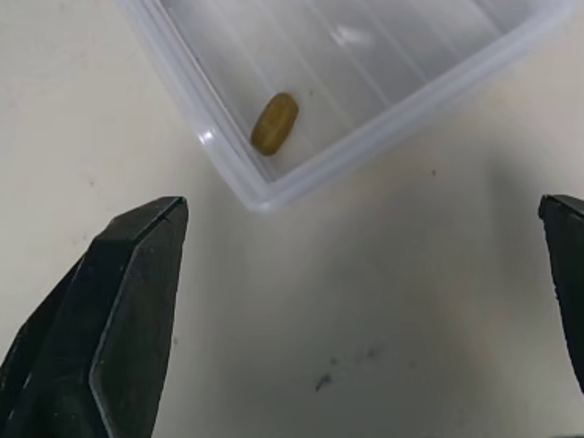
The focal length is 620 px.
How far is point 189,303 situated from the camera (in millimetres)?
154

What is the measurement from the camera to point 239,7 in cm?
17.5

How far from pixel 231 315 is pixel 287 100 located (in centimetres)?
5.6

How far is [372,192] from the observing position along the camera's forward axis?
15.5 centimetres

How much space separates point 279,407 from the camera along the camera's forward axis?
0.14 meters

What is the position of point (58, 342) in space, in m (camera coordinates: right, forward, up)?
(-0.028, 0.075, -0.015)

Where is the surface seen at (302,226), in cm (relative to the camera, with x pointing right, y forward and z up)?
(0.3, 15.5, -0.2)

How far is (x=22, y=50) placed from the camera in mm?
180

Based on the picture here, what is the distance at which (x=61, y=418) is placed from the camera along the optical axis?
0.07 meters

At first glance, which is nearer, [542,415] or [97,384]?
[97,384]

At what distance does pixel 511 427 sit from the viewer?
0.431ft

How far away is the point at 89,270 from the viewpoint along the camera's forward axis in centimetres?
8.7

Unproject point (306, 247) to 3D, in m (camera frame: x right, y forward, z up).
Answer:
(0.004, 0.154, -0.007)

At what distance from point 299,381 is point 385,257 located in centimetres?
3.5

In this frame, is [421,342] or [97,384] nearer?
[97,384]

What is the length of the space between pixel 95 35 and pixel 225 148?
2.65 inches

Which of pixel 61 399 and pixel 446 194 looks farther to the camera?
pixel 446 194

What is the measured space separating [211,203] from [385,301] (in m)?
0.05

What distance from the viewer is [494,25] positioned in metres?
0.16

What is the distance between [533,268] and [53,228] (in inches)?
4.74
